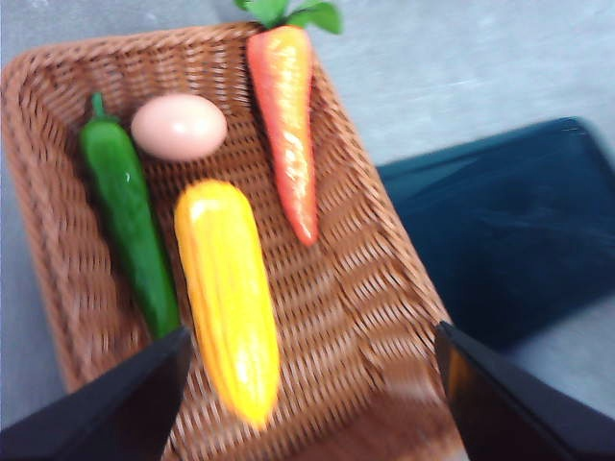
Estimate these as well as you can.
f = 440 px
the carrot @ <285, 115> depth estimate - 287 mm
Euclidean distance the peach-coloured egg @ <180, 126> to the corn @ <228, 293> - 115 mm
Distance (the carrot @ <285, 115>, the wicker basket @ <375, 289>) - 128 mm
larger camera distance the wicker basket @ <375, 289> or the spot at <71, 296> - The wicker basket @ <375, 289>
